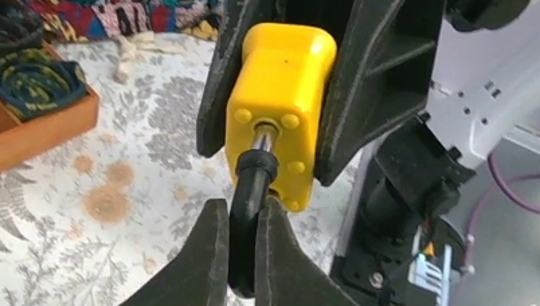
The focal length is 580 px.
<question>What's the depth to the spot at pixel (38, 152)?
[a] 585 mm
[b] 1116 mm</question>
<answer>[a] 585 mm</answer>
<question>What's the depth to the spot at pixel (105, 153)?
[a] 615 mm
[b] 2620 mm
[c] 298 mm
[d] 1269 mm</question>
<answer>[a] 615 mm</answer>
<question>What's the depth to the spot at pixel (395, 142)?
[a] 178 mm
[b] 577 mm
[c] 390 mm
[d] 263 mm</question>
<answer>[b] 577 mm</answer>
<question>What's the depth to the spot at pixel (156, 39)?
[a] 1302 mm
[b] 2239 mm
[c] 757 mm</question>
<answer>[c] 757 mm</answer>
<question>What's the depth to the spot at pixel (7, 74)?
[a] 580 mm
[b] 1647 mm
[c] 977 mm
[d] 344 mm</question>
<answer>[a] 580 mm</answer>
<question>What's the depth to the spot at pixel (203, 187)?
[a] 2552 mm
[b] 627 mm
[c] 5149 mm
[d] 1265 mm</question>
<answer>[b] 627 mm</answer>
